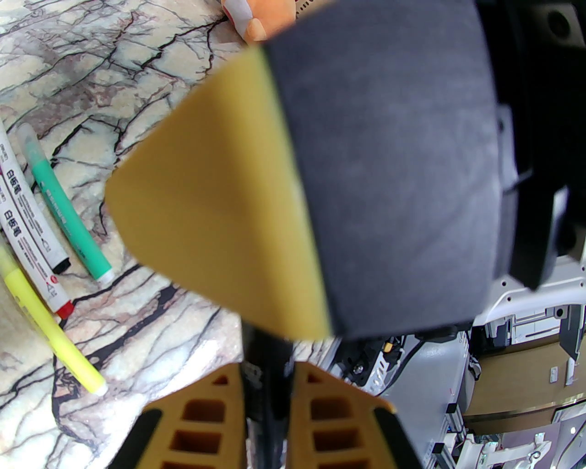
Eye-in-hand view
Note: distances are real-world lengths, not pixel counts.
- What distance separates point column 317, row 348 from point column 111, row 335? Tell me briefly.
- 0.208 m
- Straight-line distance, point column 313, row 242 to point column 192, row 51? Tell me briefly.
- About 0.341 m, straight-line.
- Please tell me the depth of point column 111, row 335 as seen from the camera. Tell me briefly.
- Its depth is about 0.180 m.
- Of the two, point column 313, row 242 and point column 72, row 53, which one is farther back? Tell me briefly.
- Point column 72, row 53 is farther.
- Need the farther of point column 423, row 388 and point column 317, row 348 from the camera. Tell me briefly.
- Point column 423, row 388 is the more distant one.
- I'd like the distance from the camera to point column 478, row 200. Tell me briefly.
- I'd estimate 0.032 m.
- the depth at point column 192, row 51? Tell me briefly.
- 0.296 m, roughly.
